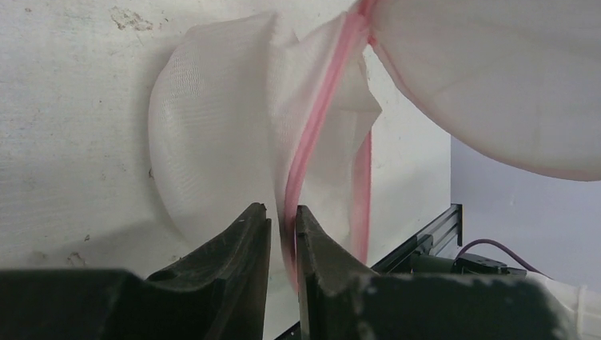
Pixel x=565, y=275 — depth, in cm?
64.7 centimetres.

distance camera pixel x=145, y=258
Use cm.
18.6 centimetres.

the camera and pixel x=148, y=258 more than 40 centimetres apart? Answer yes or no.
No.

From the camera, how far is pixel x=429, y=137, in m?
0.576 metres.

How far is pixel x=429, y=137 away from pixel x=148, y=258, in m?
0.500 metres.

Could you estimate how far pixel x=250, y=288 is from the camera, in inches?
3.8 inches.

